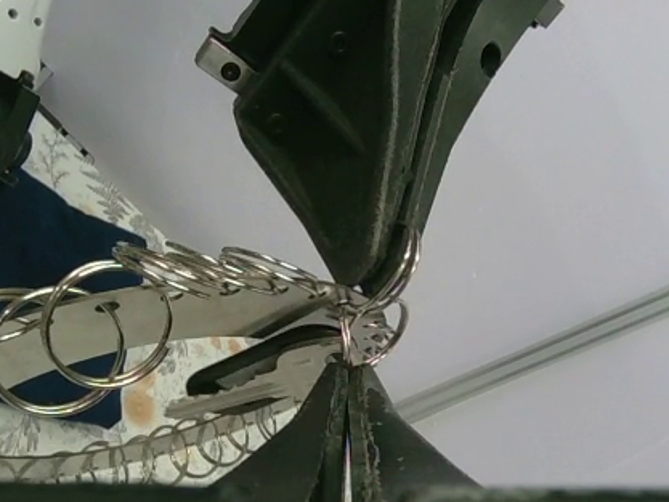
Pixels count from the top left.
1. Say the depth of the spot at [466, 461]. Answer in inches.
36.7
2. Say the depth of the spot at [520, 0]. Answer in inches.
7.3
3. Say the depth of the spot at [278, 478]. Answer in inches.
3.1
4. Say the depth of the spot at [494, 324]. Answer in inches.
37.5
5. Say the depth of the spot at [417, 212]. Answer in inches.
6.2
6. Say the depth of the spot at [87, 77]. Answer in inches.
29.1
